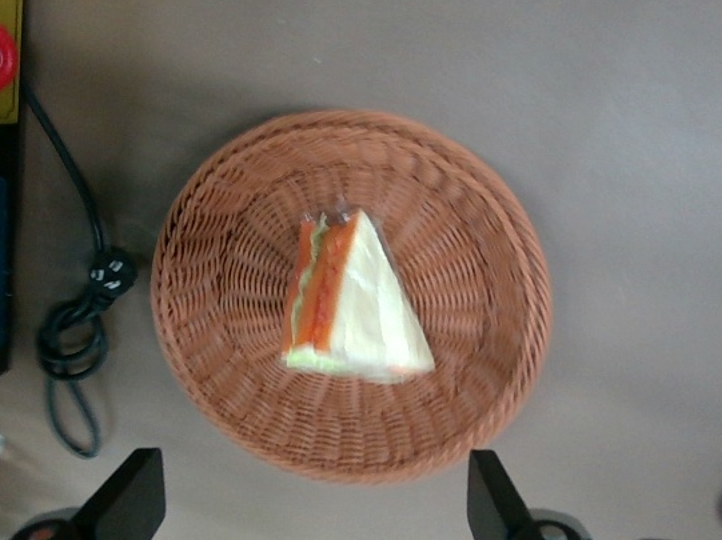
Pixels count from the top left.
Range to the sandwich? Measure in centimeters.
32.6 centimetres
Find the basket and give the pixel.
(462, 219)
What's the depth to the surface at (4, 58)? Measure in centimeters.
35.6 centimetres
